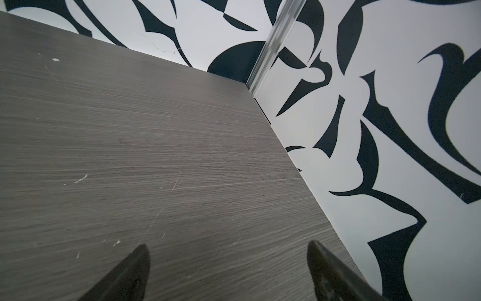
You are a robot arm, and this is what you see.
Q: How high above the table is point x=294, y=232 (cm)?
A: 0.0
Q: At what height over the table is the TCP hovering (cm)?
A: 8.9
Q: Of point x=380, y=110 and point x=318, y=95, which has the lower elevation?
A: point x=318, y=95
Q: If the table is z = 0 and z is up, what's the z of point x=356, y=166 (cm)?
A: 6.3
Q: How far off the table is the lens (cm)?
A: 18.2
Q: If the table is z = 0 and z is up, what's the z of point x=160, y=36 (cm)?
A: 3.3
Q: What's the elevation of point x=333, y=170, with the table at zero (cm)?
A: 2.6
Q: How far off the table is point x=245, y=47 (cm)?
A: 8.1
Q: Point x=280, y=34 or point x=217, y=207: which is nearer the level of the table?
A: point x=217, y=207
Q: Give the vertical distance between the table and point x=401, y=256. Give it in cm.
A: 2.4
